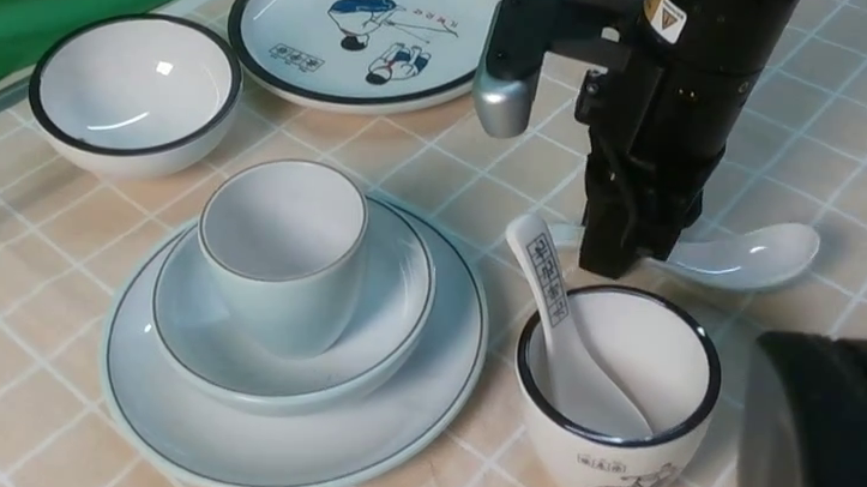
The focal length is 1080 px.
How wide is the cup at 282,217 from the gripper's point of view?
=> approximately 6.8 cm
